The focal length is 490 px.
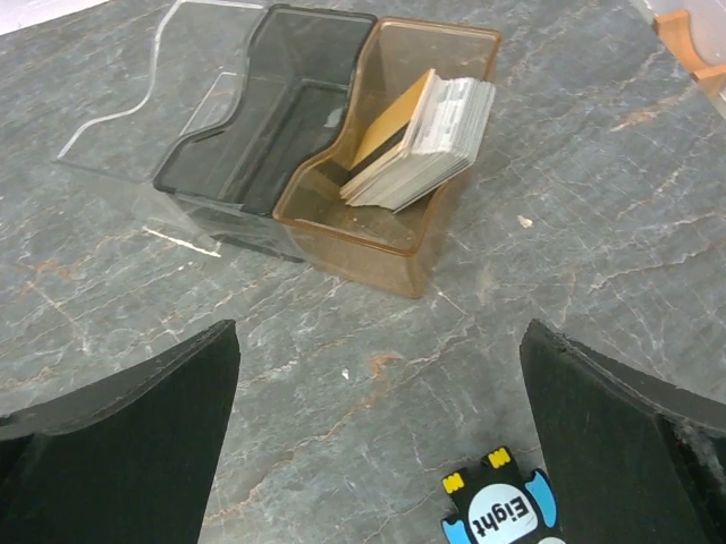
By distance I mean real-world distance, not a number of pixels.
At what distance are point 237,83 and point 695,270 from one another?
312 millimetres

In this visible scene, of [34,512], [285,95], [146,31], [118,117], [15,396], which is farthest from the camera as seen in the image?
[146,31]

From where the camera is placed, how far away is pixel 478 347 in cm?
27.4

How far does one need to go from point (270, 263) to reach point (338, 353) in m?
0.079

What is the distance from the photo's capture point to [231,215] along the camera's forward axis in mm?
274

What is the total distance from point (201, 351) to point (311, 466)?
16.7 centimetres

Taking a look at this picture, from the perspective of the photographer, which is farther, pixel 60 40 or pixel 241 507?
pixel 60 40

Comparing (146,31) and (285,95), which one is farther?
(146,31)

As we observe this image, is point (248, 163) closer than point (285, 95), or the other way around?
point (248, 163)

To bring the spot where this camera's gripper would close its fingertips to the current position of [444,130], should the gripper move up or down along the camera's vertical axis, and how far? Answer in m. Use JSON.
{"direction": "up", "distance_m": 0.090}

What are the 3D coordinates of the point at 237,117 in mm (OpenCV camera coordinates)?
(-87, -108, 346)

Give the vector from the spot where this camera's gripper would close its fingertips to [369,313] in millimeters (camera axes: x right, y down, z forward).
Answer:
(-1, 8, 146)

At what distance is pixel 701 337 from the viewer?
0.253 metres

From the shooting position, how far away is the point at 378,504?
248 millimetres

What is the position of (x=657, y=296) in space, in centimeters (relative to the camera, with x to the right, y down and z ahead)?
(16.5, 1.4, 26.7)

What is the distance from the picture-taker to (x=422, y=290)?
0.953ft

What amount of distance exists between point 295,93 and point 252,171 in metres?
0.078

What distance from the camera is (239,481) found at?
0.874ft

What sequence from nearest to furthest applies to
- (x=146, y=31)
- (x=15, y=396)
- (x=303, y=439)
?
(x=303, y=439), (x=15, y=396), (x=146, y=31)

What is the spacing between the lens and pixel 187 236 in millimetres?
347

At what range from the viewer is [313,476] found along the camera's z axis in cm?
26.0

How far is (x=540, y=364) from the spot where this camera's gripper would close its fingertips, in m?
0.048

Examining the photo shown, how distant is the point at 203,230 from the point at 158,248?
0.040 m

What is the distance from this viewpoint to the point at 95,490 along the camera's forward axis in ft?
0.252

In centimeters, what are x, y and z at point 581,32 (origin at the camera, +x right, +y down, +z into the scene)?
(16.6, -18.3, 36.4)

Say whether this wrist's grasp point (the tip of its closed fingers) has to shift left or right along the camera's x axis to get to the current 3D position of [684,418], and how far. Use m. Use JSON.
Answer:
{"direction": "right", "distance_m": 0.044}

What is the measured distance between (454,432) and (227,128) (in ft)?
0.804
